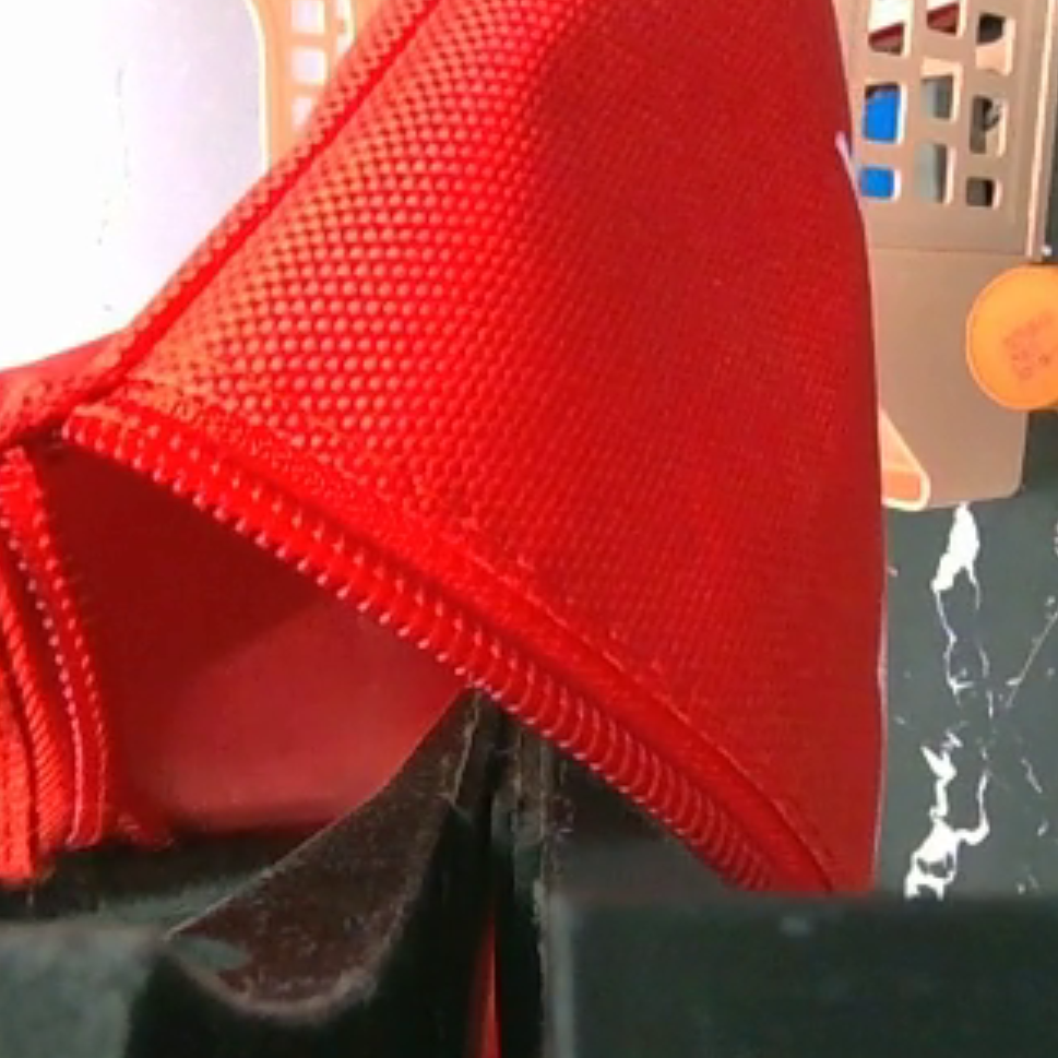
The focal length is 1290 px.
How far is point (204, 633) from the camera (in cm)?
11.7
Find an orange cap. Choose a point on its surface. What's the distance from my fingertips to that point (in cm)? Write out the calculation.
Where the fingertips would meet: pixel (505, 708), depth ≈ 14.9 cm
Orange cap: pixel (1049, 329), depth ≈ 25.0 cm
Forward = object depth − fingertip depth = 25.0 − 14.9 = 10.1 cm
Right of the fingertips ≈ 10.1 cm
Down from the fingertips ≈ -6.2 cm
Total distance = √(forward² + right² + down²) = √(10.1² + 10.1² + (-6.2)²) = 15.6 cm
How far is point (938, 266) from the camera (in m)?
0.33
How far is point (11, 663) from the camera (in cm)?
10.5
